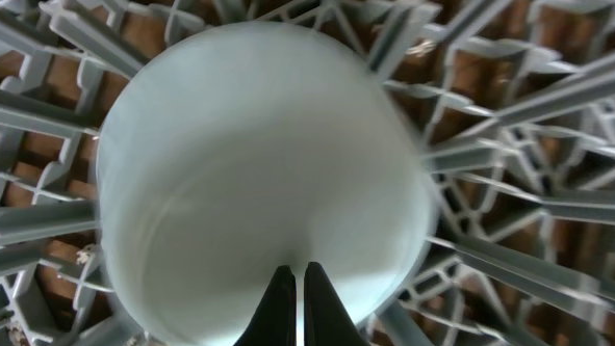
Say the depth of the surface at <529, 132>. In centimetres, please.
Answer:
I'd estimate 18.5 cm.
Tell me the distance from the viewpoint to the surface at <69, 213>. In centimetres, please.
Answer:
I'd estimate 14.5 cm.
Depth to the surface at <47, 153>, please. In centimetres, please.
Answer:
Maybe 19.3 cm.
Roughly how far is the surface at <43, 274> from the surface at <529, 132> in the actual scene? In centimetres, please.
Answer:
Approximately 28.2 cm.
How far does the camera sit from the surface at <425, 263>? In centimetres, please.
Answer:
Estimated at 18.2 cm.
What's the camera's distance to the surface at <93, 61>? In centimetres, please.
Answer:
Close to 18.6 cm.
Give me the range from the camera to the surface at <43, 274>. In centimetres, please.
Answer:
Estimated at 18.7 cm.
From this vantage point, how far off is the surface at <26, 140>? In centimetres, please.
Answer:
I'd estimate 19.4 cm.
